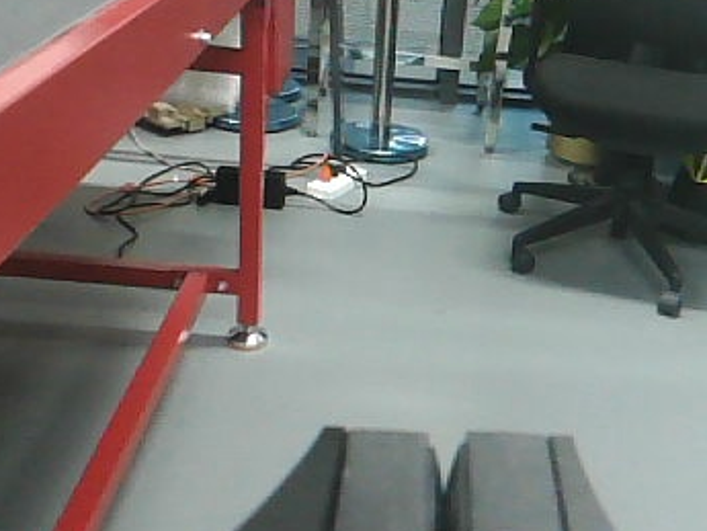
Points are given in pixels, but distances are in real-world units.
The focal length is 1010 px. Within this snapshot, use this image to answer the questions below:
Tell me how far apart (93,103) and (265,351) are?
46.39 inches

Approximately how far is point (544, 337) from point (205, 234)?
882 mm

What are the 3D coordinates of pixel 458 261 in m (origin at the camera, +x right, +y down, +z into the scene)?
(0.254, -0.011, 2.418)

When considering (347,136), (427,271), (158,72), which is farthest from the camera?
(347,136)

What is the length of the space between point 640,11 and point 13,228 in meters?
2.14

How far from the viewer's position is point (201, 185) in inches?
107.32

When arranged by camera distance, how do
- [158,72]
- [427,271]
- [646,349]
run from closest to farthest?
[158,72] → [646,349] → [427,271]

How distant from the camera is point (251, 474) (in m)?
1.60

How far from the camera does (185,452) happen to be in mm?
1651

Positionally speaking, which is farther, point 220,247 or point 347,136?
point 347,136

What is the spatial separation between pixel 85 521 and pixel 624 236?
170.2cm

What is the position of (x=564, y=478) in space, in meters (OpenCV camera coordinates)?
(0.023, 0.023, 0.109)

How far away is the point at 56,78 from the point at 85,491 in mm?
745

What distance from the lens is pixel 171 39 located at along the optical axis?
105.3cm

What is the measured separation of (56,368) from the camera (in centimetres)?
184.3

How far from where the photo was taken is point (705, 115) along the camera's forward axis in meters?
2.07

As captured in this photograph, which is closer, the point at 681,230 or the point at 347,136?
the point at 681,230

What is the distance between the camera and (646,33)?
250.8 cm

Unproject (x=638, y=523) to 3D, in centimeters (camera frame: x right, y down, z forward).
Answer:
(43.7, 39.6, 151.7)

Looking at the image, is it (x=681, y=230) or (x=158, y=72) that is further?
(x=681, y=230)

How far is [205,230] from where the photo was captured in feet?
8.23

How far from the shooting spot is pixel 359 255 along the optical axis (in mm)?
2427

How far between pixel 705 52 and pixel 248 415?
1.51m
